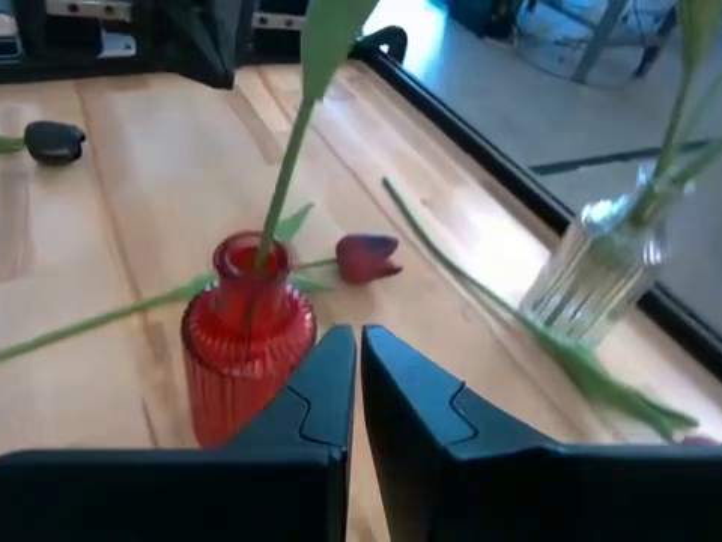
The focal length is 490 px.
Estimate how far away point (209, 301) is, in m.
0.20
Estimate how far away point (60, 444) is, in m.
0.25
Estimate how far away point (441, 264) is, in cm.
38.2
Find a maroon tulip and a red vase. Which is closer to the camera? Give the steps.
Maroon tulip: at (364, 249), depth ≈ 33.6 cm
Red vase: at (248, 330), depth ≈ 19.2 cm
Compare the depths: 19.2 < 33.6
Closer to the camera: red vase
